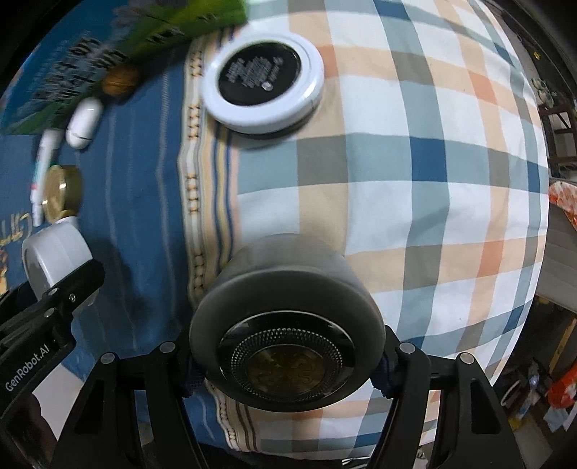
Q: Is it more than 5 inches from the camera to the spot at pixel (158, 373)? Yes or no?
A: No
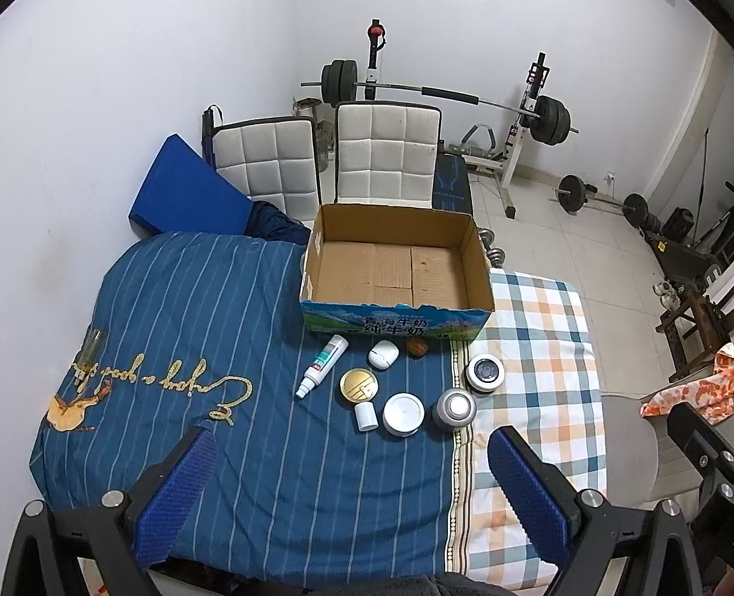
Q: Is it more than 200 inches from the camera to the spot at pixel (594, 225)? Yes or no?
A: No
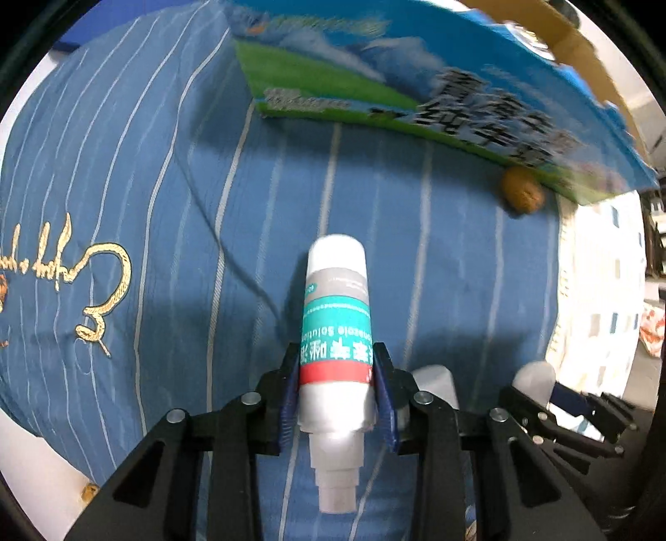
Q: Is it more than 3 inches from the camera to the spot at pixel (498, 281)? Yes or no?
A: Yes
